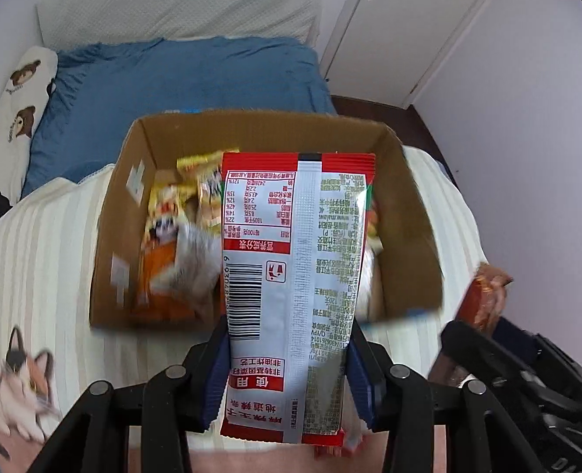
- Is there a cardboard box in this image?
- yes
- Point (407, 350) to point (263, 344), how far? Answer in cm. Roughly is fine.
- roughly 30 centimetres
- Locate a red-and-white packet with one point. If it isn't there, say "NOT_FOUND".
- (296, 284)
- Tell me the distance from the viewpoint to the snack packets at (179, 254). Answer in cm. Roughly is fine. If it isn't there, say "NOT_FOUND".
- roughly 26 centimetres
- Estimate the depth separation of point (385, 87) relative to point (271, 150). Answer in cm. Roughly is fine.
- roughly 145 centimetres
